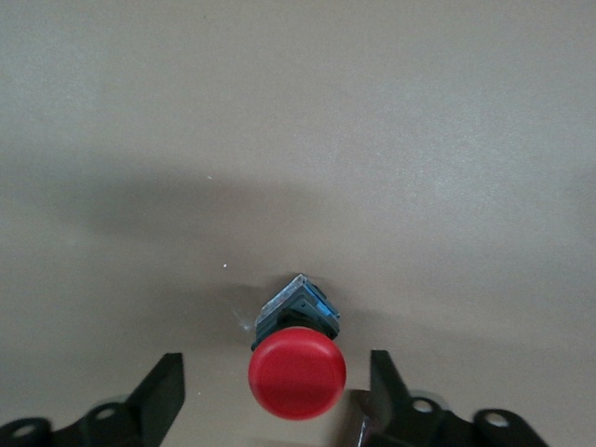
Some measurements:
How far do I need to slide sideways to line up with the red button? right: 0.9 cm
